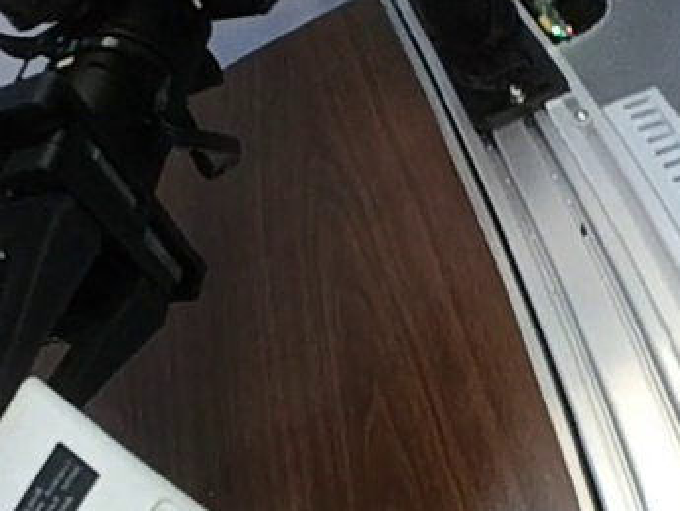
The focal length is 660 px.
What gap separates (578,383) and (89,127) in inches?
9.54

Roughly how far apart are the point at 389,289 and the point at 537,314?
9.1 centimetres

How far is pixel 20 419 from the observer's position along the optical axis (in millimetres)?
151

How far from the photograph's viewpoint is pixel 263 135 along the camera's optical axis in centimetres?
53.2

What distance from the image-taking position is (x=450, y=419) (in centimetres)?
31.9

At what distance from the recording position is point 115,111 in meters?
0.197

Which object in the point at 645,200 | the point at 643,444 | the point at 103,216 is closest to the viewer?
the point at 103,216

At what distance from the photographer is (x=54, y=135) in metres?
0.166

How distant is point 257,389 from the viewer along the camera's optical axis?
38.5cm

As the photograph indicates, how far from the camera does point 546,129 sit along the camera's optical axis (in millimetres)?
400

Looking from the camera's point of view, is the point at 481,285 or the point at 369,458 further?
the point at 481,285

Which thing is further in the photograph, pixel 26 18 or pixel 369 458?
pixel 369 458

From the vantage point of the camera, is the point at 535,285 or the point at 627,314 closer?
the point at 627,314

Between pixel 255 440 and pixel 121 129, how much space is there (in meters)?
0.223

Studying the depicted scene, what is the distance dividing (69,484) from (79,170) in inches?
3.22

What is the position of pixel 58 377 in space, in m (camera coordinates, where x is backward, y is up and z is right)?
(-0.179, -0.034, -0.082)

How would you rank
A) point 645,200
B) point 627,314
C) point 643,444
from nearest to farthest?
point 643,444, point 627,314, point 645,200

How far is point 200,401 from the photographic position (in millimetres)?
400

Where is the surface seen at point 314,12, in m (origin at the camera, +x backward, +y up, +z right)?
(-0.615, 0.235, -0.023)

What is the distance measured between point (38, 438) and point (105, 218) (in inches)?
2.48

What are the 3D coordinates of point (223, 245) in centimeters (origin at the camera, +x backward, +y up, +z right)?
(-47.5, 0.8, -8.4)

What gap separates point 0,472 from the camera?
0.144 meters

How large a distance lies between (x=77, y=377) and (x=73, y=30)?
0.415ft
